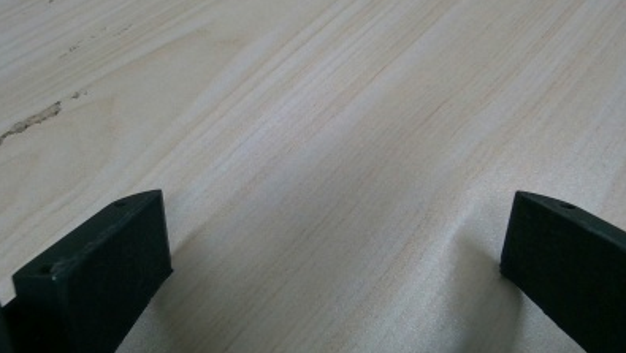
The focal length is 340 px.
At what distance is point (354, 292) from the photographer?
0.093m

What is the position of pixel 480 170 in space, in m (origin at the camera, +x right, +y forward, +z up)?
(0.054, 0.111, 0.002)

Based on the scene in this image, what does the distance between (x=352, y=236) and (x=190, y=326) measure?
5.0cm

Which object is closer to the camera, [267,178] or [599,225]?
[599,225]

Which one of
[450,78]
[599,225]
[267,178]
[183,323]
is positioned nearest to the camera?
[599,225]

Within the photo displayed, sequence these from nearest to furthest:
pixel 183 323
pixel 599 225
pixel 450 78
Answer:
1. pixel 599 225
2. pixel 183 323
3. pixel 450 78

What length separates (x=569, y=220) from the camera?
0.069m

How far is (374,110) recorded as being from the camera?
0.398 feet

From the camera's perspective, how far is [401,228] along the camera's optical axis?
0.333 ft

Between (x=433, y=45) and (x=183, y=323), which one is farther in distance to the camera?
(x=433, y=45)

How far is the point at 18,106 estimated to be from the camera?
119 millimetres

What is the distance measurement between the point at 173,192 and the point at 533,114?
12.4 centimetres

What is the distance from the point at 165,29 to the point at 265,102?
0.188 ft

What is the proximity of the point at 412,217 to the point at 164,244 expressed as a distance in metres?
0.069

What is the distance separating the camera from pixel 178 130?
0.116 m

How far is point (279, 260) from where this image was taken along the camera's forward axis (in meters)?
0.096

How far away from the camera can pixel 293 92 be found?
0.124 meters

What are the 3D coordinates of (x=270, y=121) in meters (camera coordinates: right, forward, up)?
(-0.015, 0.118, 0.019)

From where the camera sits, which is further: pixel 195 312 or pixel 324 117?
pixel 324 117

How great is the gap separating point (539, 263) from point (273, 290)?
0.209ft

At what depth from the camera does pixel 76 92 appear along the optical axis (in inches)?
4.81

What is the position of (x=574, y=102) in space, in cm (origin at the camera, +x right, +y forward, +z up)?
(9.3, 12.5, 2.7)
